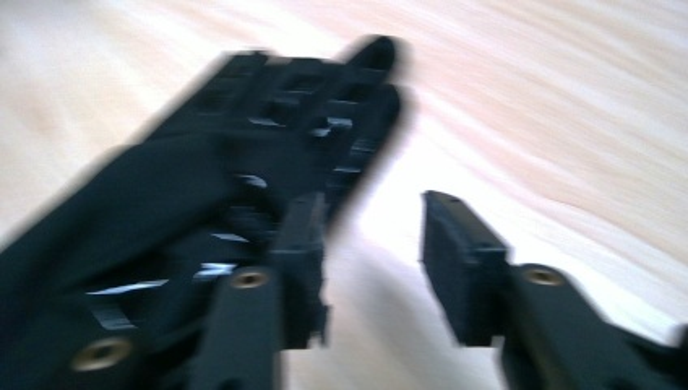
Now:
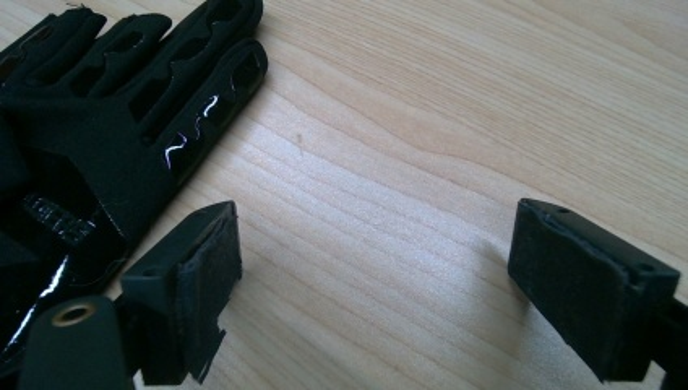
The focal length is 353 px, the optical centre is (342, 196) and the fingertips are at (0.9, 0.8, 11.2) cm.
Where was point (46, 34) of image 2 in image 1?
[243, 73]
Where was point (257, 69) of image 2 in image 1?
[398, 111]
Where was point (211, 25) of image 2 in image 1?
[362, 71]
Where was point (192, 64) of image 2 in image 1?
[349, 105]
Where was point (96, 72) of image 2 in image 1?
[277, 108]
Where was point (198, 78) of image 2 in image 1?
[354, 118]
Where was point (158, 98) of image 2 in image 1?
[323, 133]
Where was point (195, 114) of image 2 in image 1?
[352, 149]
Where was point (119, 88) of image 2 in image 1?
[295, 123]
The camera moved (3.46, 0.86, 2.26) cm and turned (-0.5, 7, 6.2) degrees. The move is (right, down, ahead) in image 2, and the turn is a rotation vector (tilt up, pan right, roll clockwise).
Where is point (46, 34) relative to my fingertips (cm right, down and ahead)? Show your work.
Same point in image 1: (243, 73)
Lens distortion: small
With the camera's turn undone = (243, 73) rotated by (0.5, -7, -6.2) degrees = (180, 78)
Parallax in x = 180 - 46 = 134 px
Pixels from centre = 180 - 342 = -162 px
Depth = (focal length * move right - pixels from centre * move ahead) / parallax = (353 * 3.46 - (-162) * 2.26) / 134 = (1221.38 - (-366.12)) / 134 = 1587.5 / 134 = 11.8 cm
Right of the camera = (x - centre x) * depth / focal length = (46 - 342) * 11.8 / 353 = -9.9 cm
Down from the camera = (y - centre y) * depth / focal length = (34 - 196) * 11.8 / 353 = -5.4 cm
From the fingertips = (right, down, depth) - fingertips = (-9.9, -5.4, 11.8) - (0.9, 0.8, 11.2) = (-10.8, -6.2, 0.6) cm
Is that point where the fingertips would close? no
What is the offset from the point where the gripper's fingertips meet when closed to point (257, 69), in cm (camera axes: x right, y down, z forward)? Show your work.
Same point in image 1: (398, 111)
Lens distortion: small
With the camera's turn undone = (398, 111) rotated by (0.5, -7, -6.2) degrees = (345, 105)
Parallax in x = 345 - 257 = 88 px
Pixels from centre = 345 - 342 = 3 px
Depth = (focal length * move right - pixels from centre * move ahead) / parallax = (353 * 3.46 - 3 * 2.26) / 88 = (1221.38 - 6.78) / 88 = 1214.6 / 88 = 13.8 cm
Right of the camera = (x - centre x) * depth / focal length = (257 - 342) * 13.8 / 353 = -3.3 cm
Down from the camera = (y - centre y) * depth / focal length = (69 - 196) * 13.8 / 353 = -5.0 cm
From the fingertips = (right, down, depth) - fingertips = (-3.3, -5.0, 13.8) - (0.9, 0.8, 11.2) = (-4.2, -5.8, 2.6) cm
Is that point where the fingertips would close? no
